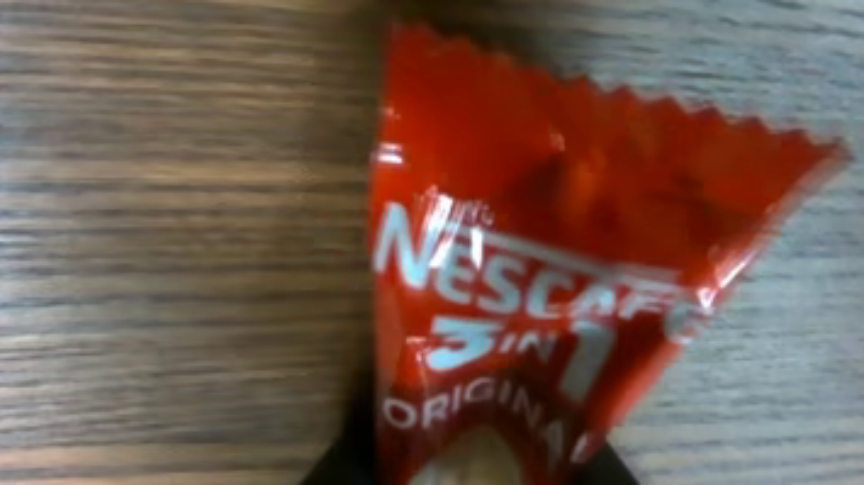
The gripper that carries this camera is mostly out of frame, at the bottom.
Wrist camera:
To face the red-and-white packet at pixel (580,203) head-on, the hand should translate 1.0 centimeters right and 4.3 centimeters up.
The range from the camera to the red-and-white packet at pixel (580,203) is 6.3 centimeters.
